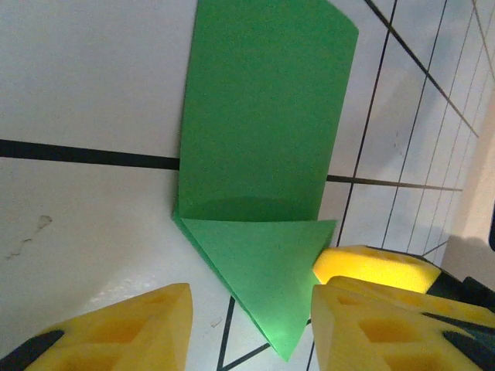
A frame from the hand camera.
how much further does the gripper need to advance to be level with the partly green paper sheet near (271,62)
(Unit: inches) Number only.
2.5
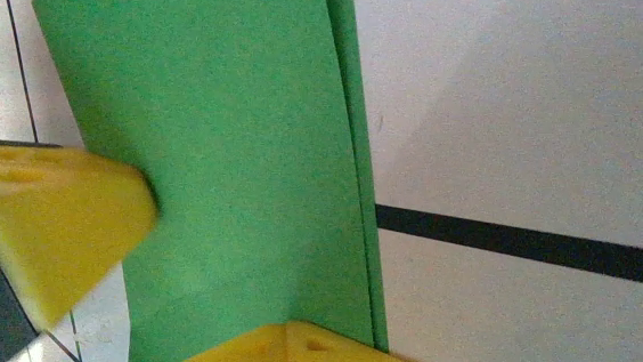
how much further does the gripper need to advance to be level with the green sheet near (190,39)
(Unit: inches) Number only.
0.6
